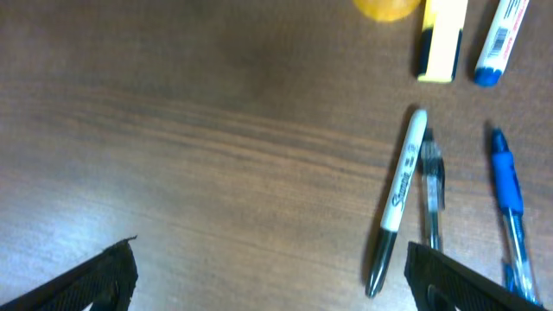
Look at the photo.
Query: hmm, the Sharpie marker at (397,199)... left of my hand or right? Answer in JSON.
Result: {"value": "right"}
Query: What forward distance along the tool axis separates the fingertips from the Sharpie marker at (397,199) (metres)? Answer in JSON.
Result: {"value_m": 0.091}
